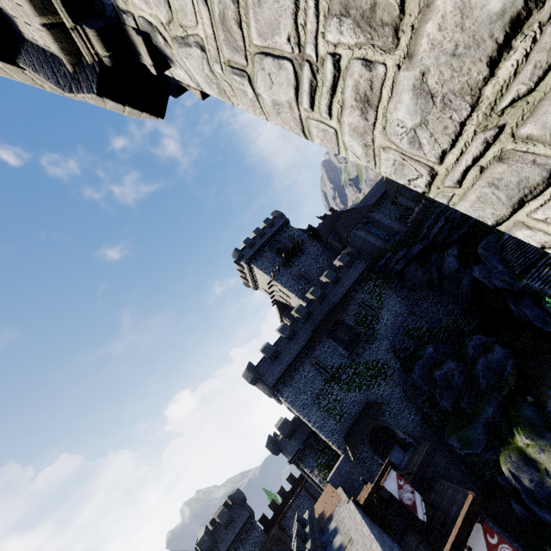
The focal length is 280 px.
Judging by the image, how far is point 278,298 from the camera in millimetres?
47812

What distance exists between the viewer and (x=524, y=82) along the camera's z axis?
1120 millimetres

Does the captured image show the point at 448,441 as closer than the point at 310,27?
No

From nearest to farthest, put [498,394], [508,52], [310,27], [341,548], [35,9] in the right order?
[508,52]
[310,27]
[35,9]
[341,548]
[498,394]

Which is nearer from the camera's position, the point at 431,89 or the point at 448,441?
the point at 431,89

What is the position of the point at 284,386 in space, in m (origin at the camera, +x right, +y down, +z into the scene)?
(0.98, 12.05, 30.00)

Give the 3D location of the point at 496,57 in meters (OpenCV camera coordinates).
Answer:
(0.90, -0.89, 1.12)

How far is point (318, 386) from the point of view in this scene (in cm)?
2970

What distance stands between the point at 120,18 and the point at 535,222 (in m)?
3.73

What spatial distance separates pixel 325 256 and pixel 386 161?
42.2 m

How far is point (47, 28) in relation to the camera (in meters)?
2.82

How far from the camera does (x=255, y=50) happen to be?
6.09 ft

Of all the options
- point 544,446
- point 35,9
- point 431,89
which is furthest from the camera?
point 544,446

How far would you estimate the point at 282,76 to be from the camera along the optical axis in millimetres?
1860

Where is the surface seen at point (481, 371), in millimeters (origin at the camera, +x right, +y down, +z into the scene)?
(18325, 8531, 24484)

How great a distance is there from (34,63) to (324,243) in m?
41.9

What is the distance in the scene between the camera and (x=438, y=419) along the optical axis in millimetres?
26719

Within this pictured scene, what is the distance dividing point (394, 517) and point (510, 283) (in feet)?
77.1

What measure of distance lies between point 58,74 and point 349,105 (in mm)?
3736

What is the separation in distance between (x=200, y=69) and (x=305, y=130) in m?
1.12

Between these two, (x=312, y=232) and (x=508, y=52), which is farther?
(x=312, y=232)

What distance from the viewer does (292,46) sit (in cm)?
167

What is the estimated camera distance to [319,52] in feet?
5.18
